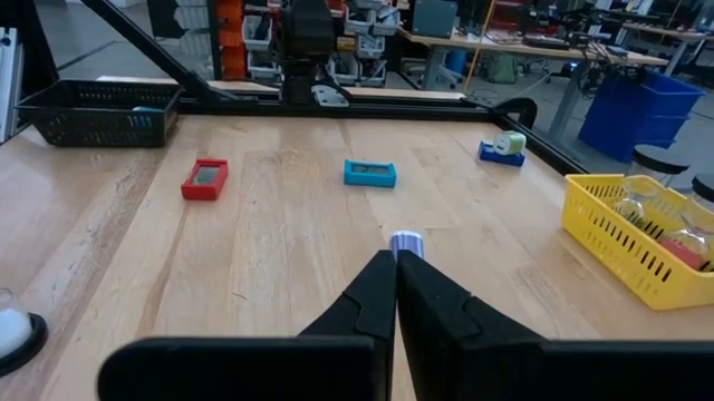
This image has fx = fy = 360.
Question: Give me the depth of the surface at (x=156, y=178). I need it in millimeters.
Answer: 403

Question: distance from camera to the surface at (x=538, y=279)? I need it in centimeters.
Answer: 33.0

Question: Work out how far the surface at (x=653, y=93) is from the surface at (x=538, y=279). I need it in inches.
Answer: 108.8

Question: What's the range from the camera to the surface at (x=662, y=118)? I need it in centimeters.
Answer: 243.4

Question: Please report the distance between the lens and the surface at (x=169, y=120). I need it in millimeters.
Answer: 473

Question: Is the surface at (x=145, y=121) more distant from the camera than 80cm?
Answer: No.

